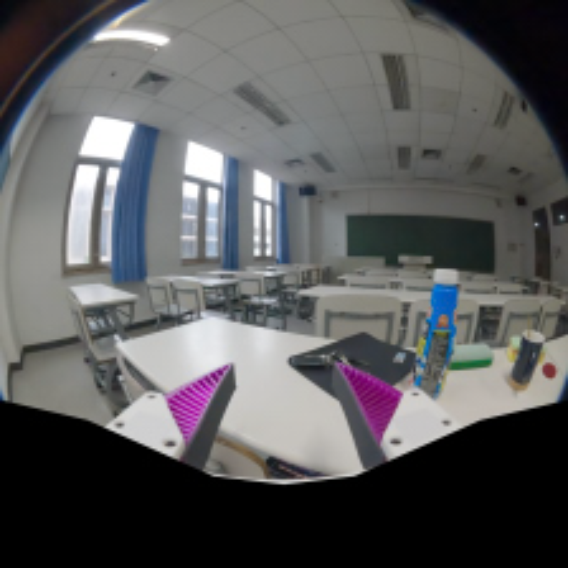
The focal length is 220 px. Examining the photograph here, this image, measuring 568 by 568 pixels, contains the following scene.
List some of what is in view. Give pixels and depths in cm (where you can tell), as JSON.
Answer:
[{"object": "bottle", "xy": [445, 325], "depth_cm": 26.3}, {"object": "distant blackboard", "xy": [419, 237], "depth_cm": 562.6}, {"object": "windows", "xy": [191, 214]}]

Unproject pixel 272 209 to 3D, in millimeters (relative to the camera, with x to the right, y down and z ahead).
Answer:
(-332, -2096, 6055)

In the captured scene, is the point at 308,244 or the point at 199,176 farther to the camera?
the point at 308,244

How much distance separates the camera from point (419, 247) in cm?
567.0

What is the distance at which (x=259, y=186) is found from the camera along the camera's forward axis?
5.453m

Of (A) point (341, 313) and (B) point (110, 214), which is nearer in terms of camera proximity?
(A) point (341, 313)

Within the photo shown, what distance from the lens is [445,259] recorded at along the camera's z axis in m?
5.353

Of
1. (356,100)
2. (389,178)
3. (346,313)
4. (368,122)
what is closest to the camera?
(346,313)

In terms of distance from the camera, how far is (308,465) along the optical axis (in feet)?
0.631

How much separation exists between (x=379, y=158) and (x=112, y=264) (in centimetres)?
538.9

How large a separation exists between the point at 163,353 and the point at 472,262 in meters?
7.593

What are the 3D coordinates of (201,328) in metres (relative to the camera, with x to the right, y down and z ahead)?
(-0.284, 0.155, 0.716)

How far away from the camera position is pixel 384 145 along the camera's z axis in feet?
11.202

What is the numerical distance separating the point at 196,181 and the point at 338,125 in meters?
2.762

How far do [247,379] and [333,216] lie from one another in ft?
22.554

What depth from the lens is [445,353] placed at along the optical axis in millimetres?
261

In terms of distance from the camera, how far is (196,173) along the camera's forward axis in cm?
365.8

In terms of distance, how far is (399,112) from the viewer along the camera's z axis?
2.184 metres
